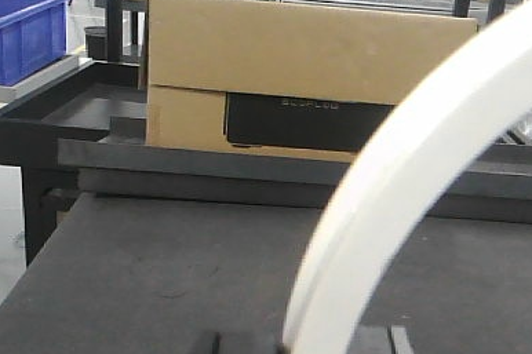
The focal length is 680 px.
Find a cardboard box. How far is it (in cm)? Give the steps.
Location: (268, 79)
Endpoints: (301, 155), (313, 7)
Size in the image = √((313 - 301)² + (155 - 7)²) = 148 px
True size ≈ 20.8 cm
Distance = focal length · true size / size in the image = 680 · 20.8 / 148 = 95.6 cm
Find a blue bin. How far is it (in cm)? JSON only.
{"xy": [4, 32], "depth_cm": 146.4}
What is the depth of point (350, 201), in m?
0.087
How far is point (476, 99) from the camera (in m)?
0.084
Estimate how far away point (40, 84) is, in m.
1.623
